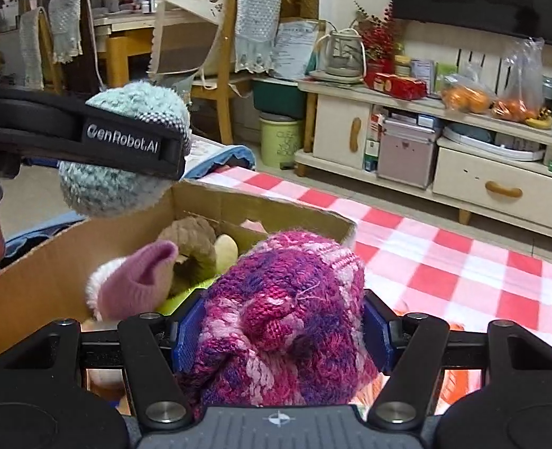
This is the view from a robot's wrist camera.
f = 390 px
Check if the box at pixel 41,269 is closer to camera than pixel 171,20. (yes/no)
Yes
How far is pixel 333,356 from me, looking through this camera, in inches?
Approximately 4.3 inches
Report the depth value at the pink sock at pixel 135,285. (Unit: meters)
Approximately 0.276 meters
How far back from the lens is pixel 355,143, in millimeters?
Approximately 1516 millimeters
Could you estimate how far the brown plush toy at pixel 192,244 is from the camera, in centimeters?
Approximately 35.5 centimeters
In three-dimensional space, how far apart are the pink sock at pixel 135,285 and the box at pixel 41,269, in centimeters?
Approximately 9.1 centimeters
